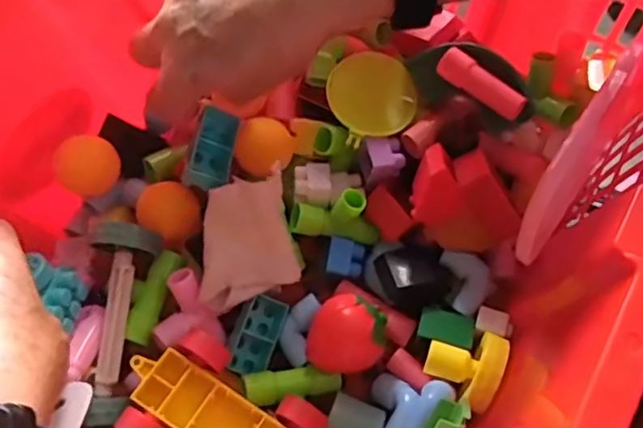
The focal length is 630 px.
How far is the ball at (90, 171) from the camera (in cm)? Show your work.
Opposite edges: (53, 167), (120, 167)
Physical size ≈ 4.2 cm
Size in pixels = 120 − 53 = 67 px
Depth = focal length × physical size / size in pixels = 630 × 4.2 / 67 = 39.5 cm
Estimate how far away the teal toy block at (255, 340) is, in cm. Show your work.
Opposite edges: (272, 297), (240, 375)
Physical size ≈ 5.1 cm
Size in pixels = √((272 − 240)² + (375 − 297)²) = 84 px
Depth = focal length × physical size / size in pixels = 630 × 5.1 / 84 = 38.2 cm
